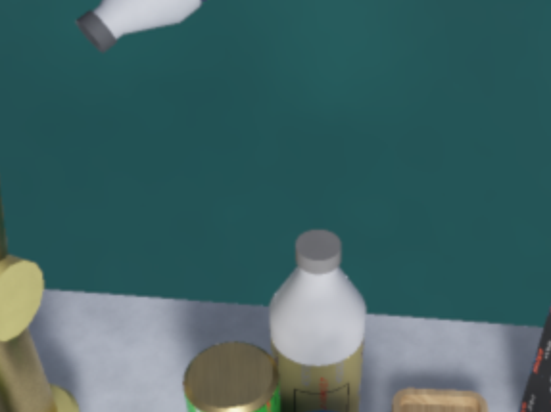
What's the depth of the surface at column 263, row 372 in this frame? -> Maybe 0.588 meters.
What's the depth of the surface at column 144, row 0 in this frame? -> Maybe 0.670 meters.
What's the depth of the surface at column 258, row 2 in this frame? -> Maybe 2.702 meters.
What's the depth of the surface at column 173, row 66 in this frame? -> Maybe 2.426 meters.
